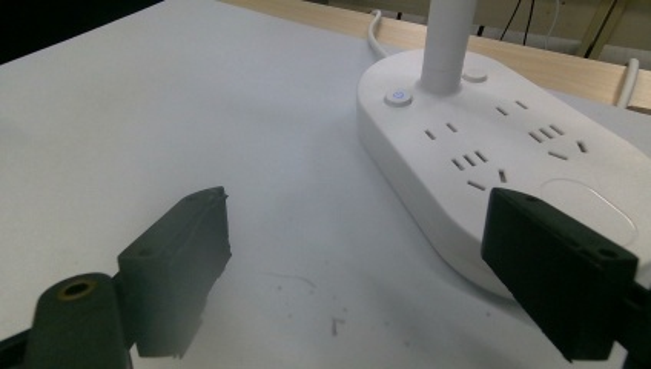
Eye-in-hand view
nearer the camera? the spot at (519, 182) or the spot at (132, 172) The spot at (519, 182)
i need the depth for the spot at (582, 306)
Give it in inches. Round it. 3 inches
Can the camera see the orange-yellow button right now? Nope
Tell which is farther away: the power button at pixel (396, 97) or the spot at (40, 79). The spot at (40, 79)
